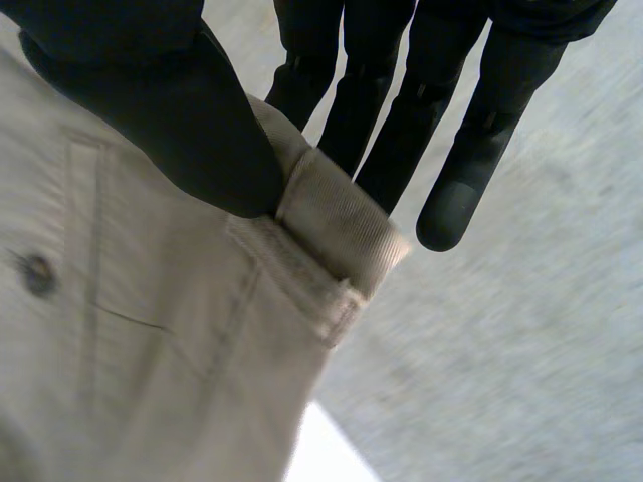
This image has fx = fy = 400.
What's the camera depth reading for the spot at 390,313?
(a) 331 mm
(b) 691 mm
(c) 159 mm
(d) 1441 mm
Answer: (b) 691 mm
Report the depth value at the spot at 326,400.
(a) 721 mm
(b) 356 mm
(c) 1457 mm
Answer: (a) 721 mm
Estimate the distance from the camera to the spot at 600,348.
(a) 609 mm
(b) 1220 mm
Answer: (a) 609 mm
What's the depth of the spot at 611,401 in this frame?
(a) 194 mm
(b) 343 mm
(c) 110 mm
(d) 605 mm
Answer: (d) 605 mm
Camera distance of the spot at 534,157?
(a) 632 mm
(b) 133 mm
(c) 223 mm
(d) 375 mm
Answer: (a) 632 mm
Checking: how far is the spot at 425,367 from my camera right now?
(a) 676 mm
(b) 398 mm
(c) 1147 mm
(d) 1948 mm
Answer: (a) 676 mm
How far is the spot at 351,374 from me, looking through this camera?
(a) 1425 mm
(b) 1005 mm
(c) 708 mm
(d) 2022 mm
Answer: (c) 708 mm
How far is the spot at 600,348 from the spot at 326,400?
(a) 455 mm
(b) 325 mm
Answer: (a) 455 mm
